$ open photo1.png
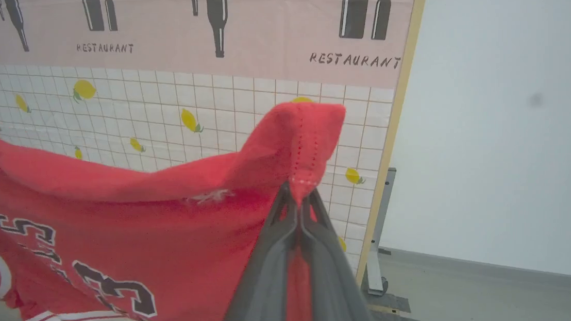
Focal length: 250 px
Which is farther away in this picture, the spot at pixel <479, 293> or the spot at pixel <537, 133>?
spot at pixel <479, 293>

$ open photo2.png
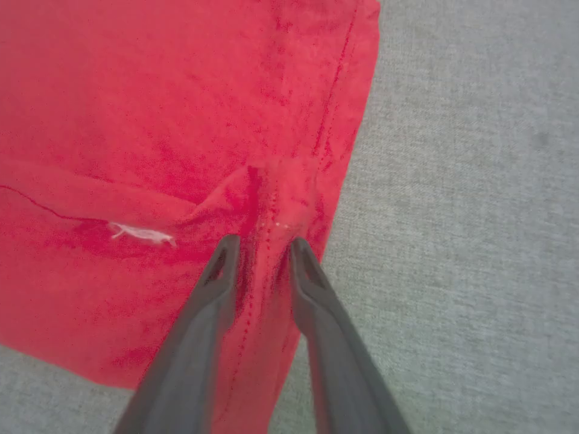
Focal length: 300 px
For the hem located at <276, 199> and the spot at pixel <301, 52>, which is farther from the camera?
spot at pixel <301, 52>

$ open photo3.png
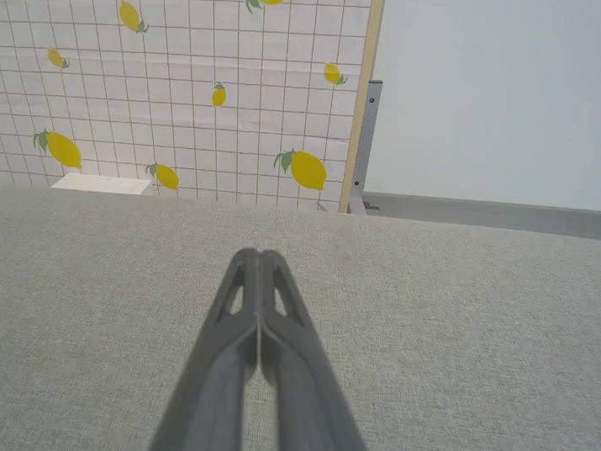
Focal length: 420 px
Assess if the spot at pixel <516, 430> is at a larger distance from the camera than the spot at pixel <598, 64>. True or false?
false

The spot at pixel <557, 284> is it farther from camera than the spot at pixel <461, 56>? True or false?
false

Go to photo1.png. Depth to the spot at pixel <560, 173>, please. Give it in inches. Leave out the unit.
22.4

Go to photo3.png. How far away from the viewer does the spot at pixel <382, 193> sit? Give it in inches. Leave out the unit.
41.3

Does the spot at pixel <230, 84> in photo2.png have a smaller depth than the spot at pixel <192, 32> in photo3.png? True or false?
true

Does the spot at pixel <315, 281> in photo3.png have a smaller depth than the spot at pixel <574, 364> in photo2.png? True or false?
false

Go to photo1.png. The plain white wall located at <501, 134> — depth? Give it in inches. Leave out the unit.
22.5

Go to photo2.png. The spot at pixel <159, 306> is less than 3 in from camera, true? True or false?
false

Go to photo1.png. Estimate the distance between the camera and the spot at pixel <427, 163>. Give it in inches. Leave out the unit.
25.1

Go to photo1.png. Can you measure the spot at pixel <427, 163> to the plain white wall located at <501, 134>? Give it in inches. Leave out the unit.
6.7

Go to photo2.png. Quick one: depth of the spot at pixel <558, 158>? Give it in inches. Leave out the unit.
5.6

